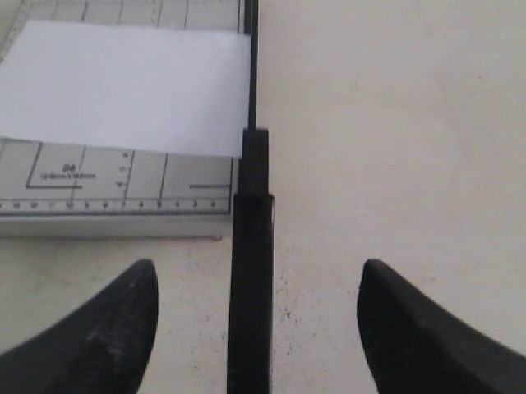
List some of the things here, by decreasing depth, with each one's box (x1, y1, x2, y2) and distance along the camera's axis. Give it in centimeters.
white paper sheet: [0, 21, 250, 157]; 27.4 cm
paper cutter: [0, 0, 245, 238]; 23.6 cm

